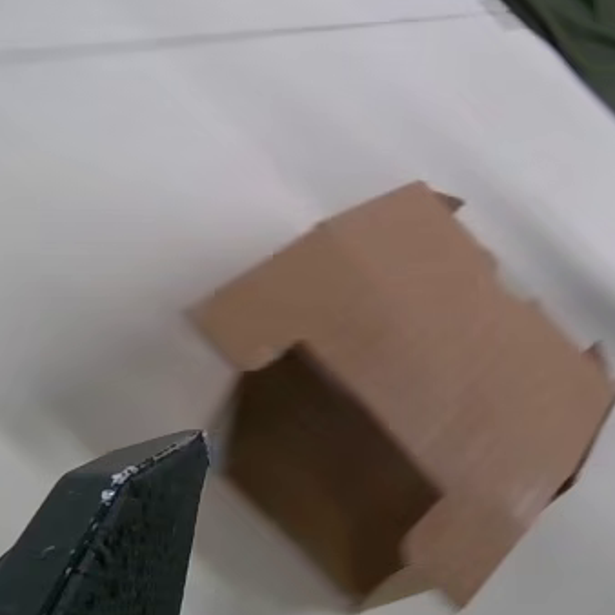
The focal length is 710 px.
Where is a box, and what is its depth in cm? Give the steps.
Position in the image: (415, 410)
Edges: (268, 261), (523, 530)
Size in pixels = sqrt((523 - 268)^2 + (530 - 261)^2) = 371 px
True size ≈ 10.0 cm
Depth = focal length * true size / size in pixels = 710 * 10.0 / 371 = 19.1 cm
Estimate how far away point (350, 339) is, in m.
0.19
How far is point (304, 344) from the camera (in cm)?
18.2
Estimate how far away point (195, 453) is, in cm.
9.7
